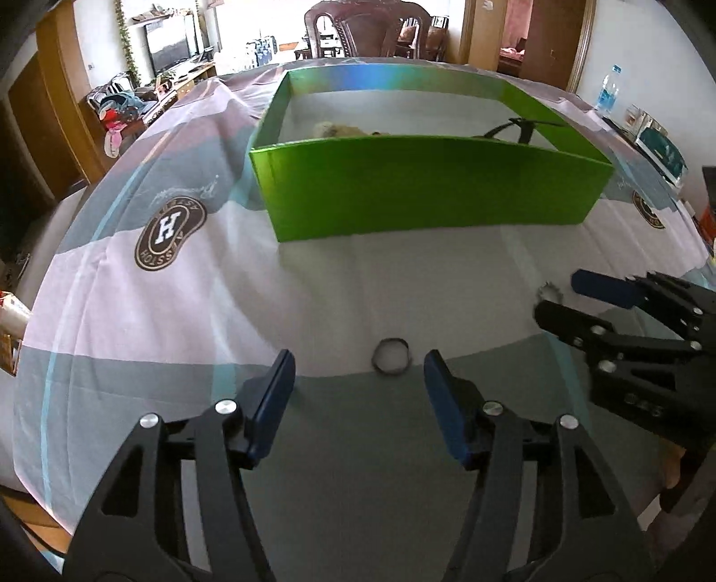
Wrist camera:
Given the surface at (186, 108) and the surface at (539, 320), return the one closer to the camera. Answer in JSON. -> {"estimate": "surface at (539, 320)"}
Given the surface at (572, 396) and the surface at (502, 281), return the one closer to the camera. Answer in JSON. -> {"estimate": "surface at (572, 396)"}
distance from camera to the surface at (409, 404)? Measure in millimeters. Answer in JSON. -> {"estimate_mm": 126}
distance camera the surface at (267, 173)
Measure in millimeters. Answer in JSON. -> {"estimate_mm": 133}
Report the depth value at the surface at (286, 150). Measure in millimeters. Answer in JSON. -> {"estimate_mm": 123}
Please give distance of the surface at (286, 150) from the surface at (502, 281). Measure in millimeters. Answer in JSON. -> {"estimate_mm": 153}
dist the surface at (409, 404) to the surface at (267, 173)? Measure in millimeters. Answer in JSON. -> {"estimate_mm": 140}
